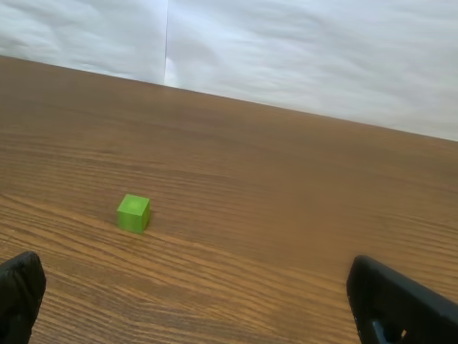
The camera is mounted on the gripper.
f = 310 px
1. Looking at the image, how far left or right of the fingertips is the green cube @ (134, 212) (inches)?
That's 2.5 inches left.
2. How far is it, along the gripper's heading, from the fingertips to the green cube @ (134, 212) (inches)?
Still 7.4 inches.
